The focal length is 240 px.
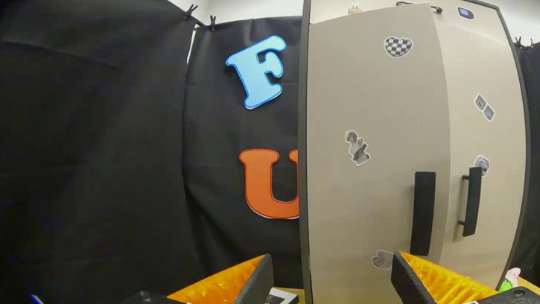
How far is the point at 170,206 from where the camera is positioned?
2.966 feet

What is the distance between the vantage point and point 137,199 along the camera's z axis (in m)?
0.75

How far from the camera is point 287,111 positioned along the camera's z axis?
0.96m

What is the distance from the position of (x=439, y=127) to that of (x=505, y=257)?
0.42 metres

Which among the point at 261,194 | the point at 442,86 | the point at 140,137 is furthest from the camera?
the point at 261,194

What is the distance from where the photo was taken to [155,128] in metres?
0.85

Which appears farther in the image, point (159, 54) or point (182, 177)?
point (182, 177)

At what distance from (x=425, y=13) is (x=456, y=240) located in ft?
1.36

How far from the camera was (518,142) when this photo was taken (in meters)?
0.27

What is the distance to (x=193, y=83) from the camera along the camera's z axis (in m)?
1.03

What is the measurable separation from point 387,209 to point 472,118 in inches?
8.41

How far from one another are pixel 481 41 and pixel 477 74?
0.11m

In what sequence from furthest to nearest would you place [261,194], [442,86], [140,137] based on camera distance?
[261,194], [140,137], [442,86]

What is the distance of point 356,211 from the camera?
36.1 centimetres

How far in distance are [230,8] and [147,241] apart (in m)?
1.50

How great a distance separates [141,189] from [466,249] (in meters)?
0.94

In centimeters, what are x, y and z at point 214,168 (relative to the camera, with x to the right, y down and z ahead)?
(-24.0, 7.6, 100.3)

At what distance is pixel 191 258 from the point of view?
94.5cm

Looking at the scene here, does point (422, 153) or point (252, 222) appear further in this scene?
point (252, 222)

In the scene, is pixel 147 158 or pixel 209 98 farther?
pixel 209 98

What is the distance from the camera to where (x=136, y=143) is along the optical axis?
762 mm

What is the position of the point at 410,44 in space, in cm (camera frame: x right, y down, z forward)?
(19.6, -18.8, 27.6)

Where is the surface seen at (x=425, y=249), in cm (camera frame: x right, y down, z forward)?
(20.8, 16.0, 25.5)
